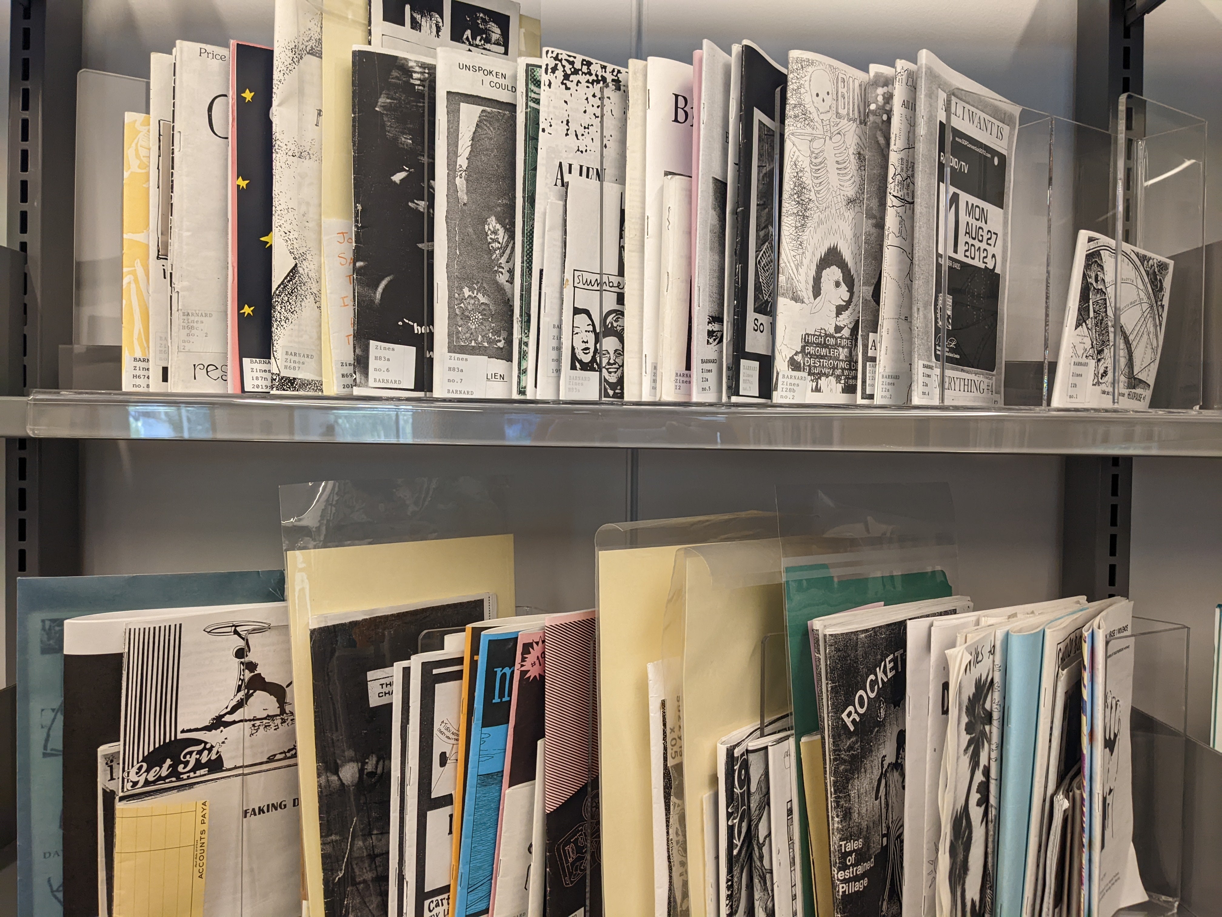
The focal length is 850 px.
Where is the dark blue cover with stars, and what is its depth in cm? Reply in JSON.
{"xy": [249, 215], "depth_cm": 51.6}
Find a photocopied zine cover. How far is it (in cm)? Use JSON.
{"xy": [711, 229], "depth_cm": 51.3}
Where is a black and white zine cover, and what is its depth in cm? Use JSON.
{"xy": [752, 230], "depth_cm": 51.5}
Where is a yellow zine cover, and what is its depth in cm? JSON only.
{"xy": [136, 251], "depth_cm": 54.6}
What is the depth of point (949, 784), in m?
0.481
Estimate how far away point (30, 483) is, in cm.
63.7
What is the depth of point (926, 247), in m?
0.504
